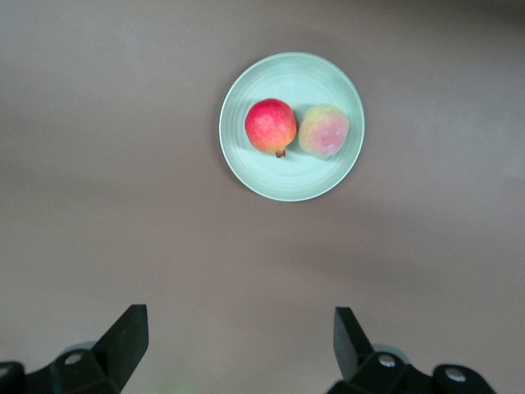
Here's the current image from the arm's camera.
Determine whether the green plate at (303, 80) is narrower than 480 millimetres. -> Yes
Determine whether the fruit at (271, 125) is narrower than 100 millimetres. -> Yes
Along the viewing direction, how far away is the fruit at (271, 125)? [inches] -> 17.2
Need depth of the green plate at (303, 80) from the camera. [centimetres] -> 49.2
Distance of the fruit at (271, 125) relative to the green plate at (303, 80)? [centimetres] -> 11.3
